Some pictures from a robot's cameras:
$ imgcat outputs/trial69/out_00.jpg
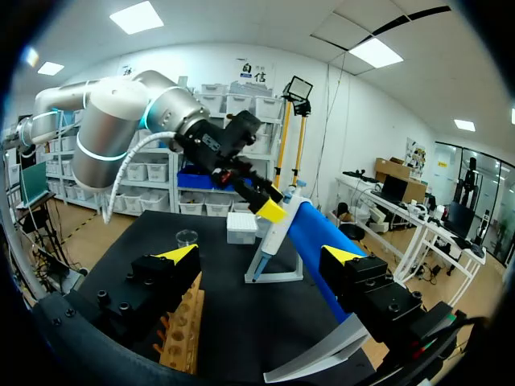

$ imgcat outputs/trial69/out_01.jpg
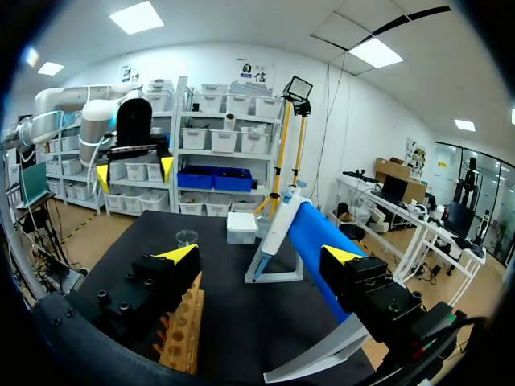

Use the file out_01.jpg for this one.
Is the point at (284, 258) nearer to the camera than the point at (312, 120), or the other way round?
The point at (284, 258)
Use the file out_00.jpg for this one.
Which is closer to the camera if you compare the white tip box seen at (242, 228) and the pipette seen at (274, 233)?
The pipette
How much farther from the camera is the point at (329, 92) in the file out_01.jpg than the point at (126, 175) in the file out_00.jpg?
0.40 m
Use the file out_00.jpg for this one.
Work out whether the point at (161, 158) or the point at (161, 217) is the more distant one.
The point at (161, 158)
